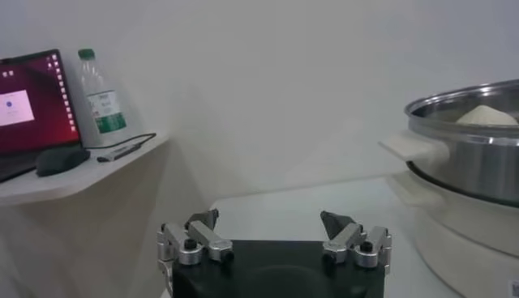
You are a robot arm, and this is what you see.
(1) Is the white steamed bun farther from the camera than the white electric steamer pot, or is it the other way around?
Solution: The white steamed bun
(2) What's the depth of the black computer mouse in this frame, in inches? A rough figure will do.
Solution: 20 in
